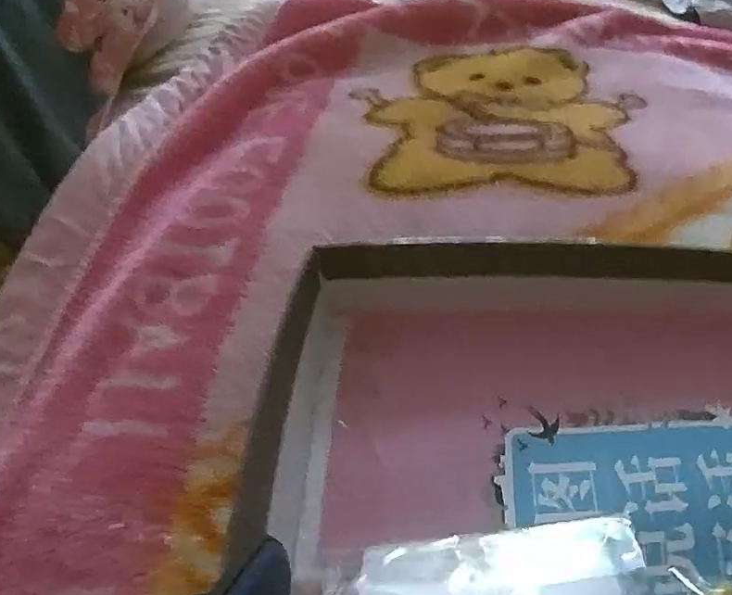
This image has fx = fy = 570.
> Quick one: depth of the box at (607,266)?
Approx. 8.9 inches
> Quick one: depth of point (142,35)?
Approx. 14.3 inches
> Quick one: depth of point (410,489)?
Approx. 7.6 inches
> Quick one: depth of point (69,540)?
Approx. 7.9 inches
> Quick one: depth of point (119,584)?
Approx. 7.3 inches
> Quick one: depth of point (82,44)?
Approx. 12.4 inches
